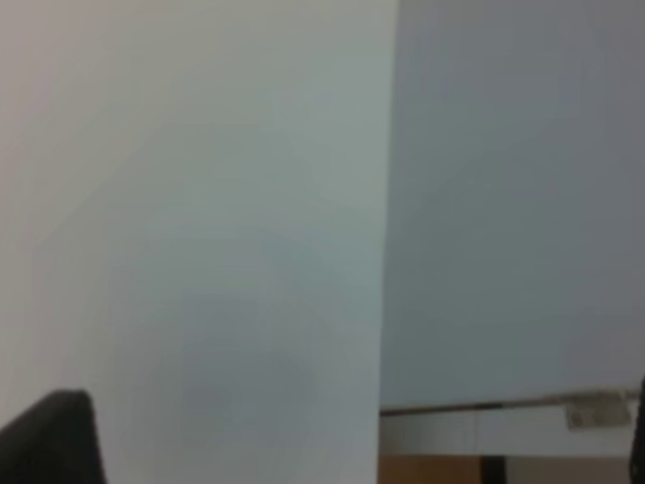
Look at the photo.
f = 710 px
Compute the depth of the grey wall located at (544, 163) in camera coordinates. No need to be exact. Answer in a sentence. The grey wall located at (544, 163) sits about 46 centimetres away.
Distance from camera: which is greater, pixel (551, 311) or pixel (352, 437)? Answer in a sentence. That's pixel (352, 437).
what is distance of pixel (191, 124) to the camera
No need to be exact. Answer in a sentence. The camera is 52 centimetres from pixel (191, 124).
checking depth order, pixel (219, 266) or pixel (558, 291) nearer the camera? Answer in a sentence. Pixel (558, 291) is nearer the lens.
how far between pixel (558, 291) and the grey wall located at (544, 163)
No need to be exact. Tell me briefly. approx 9 centimetres
